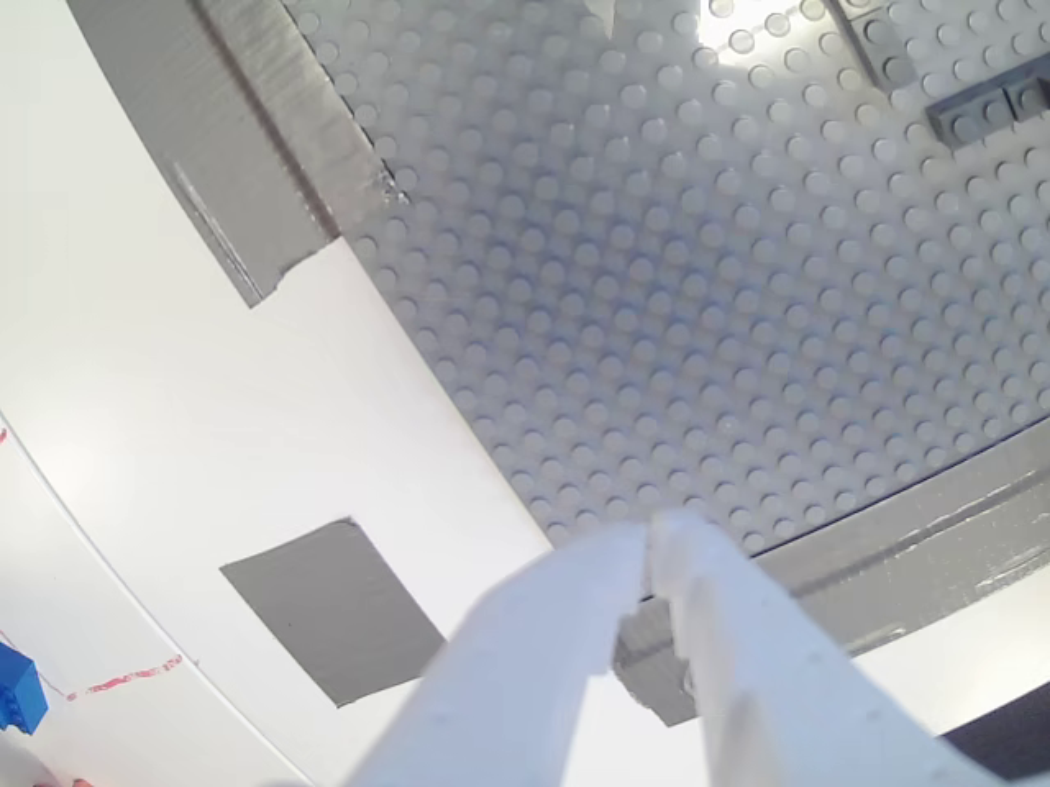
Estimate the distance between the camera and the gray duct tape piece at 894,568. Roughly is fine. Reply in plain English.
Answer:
Somewhere near 21 centimetres.
